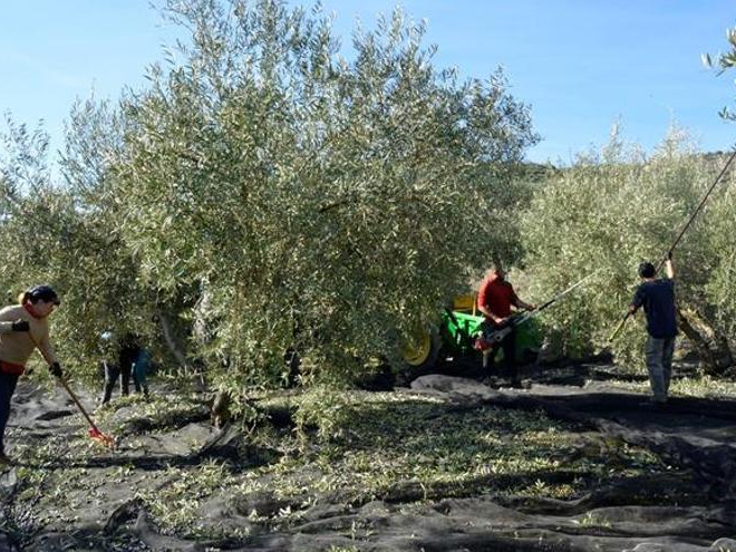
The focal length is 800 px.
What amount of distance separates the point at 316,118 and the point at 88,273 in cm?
415

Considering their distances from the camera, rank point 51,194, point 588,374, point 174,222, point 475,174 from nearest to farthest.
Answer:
point 174,222
point 475,174
point 51,194
point 588,374

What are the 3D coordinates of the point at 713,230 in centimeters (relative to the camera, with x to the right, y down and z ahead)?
(569, -75, 1304)

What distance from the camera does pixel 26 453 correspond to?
9.04 metres

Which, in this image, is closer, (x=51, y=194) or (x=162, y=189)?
(x=162, y=189)

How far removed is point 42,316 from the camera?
28.2ft

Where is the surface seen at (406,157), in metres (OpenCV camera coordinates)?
(0.37, -1.14, 7.70)

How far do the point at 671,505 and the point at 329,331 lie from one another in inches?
127

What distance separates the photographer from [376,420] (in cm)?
925

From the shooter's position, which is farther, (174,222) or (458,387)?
(458,387)

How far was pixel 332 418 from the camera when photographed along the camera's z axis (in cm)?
761

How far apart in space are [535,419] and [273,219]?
4.03 meters

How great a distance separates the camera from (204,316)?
316 inches

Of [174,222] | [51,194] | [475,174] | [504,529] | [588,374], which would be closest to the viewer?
[504,529]

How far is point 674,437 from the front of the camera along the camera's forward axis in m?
7.14

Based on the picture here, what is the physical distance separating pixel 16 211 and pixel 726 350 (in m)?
11.8

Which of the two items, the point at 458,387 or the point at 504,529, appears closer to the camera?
the point at 504,529

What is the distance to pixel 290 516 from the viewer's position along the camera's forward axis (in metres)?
6.18

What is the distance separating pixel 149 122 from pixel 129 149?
40.0 inches

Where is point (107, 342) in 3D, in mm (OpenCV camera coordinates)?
(-3319, 854, 10357)

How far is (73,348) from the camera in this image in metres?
10.2

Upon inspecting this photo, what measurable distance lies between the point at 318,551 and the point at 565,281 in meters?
10.9

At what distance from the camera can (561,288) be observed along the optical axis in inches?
603
